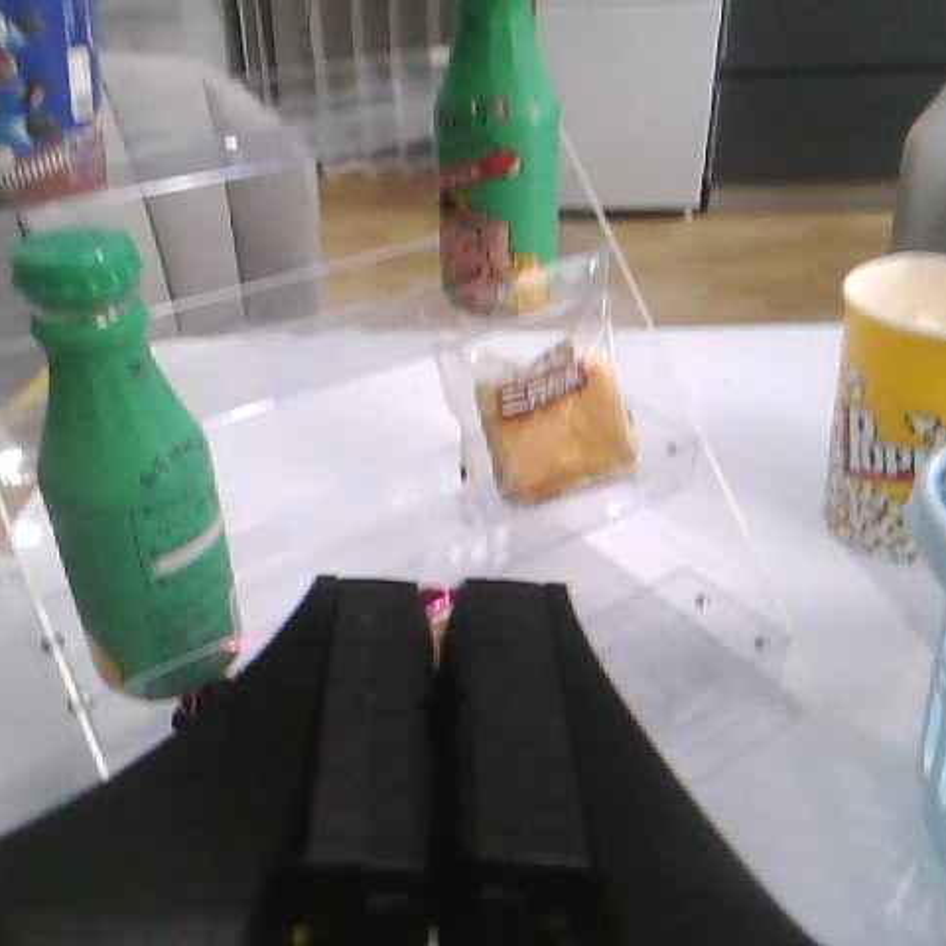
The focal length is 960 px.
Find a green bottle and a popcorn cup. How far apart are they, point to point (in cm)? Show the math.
Green bottle: pixel (127, 477), depth ≈ 35.9 cm
Popcorn cup: pixel (945, 334), depth ≈ 52.7 cm
Offset across the image ≈ 39.5 cm
Depth offset = 52.7 − 35.9 = 16.8 cm
Distance = √(offset across the image² + depth offset²) = √(39.5² + 16.8²) = 42.9 cm
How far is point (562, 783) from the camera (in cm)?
7.9
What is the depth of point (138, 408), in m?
0.358
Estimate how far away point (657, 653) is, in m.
0.573
